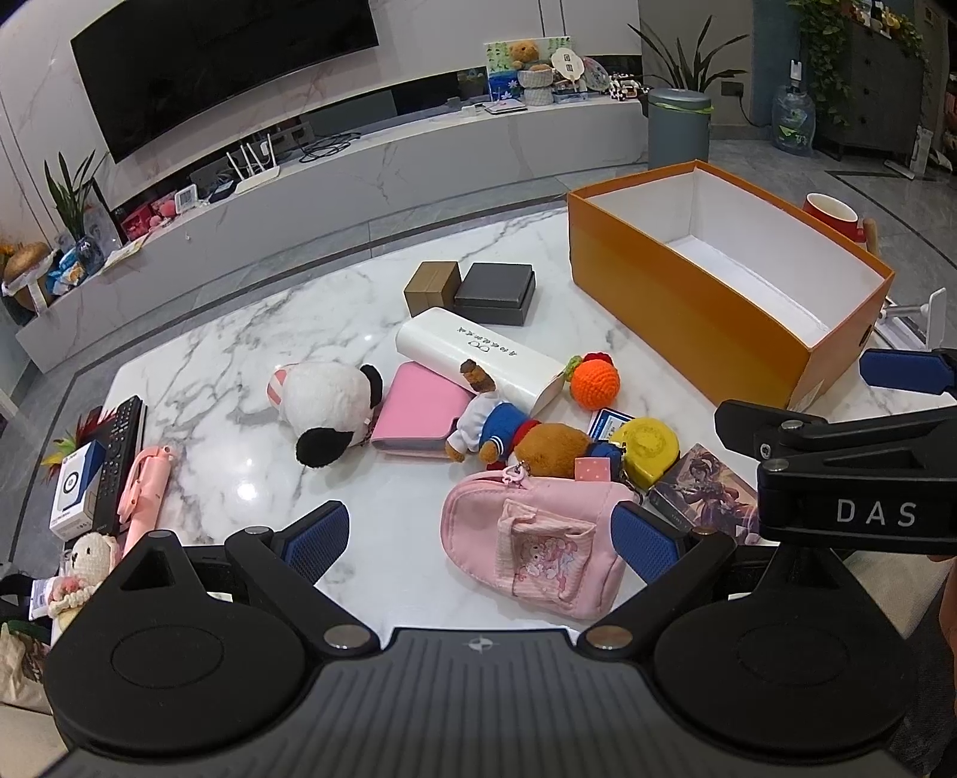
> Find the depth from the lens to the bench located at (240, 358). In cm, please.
48.0 cm
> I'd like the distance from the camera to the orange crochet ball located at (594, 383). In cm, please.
36.0 cm
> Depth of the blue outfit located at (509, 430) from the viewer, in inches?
12.4 in
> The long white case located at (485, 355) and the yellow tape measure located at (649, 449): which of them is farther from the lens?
The long white case
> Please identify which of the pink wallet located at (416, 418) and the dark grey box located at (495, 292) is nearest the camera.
The pink wallet
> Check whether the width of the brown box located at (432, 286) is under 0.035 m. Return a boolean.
False
